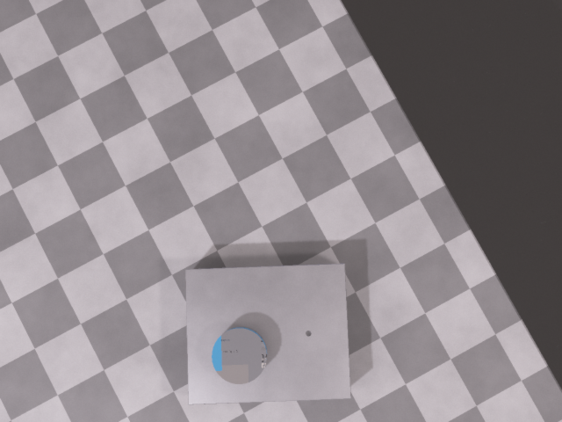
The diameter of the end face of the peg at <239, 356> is 0.046 m.
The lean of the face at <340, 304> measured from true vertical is 90 degrees.
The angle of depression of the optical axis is 84 degrees.
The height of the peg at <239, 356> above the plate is 0.026 m.
